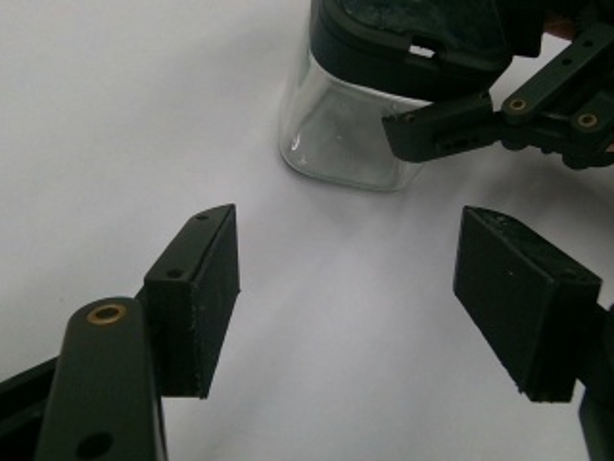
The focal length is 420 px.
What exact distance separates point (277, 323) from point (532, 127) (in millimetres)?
123

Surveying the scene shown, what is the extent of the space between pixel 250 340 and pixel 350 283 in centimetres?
5.1

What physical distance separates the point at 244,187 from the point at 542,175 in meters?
0.179

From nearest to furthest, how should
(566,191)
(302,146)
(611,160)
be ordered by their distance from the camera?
(302,146) → (611,160) → (566,191)

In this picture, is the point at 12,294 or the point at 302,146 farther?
the point at 302,146

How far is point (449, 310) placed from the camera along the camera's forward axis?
0.192 m

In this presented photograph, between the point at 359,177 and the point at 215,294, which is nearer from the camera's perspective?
the point at 215,294

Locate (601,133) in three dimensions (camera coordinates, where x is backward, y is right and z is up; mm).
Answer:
(-145, 103, 34)

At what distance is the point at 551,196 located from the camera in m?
0.243

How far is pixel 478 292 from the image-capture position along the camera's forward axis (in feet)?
0.314

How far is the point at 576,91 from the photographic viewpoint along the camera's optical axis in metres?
0.155

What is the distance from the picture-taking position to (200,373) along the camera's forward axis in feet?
0.251

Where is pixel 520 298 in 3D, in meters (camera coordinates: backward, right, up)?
(-0.080, 0.041, -0.013)

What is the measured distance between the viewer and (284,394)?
0.158 m

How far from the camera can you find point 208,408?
150 mm

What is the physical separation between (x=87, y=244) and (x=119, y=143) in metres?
0.053

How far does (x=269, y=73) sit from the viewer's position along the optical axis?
0.772 feet
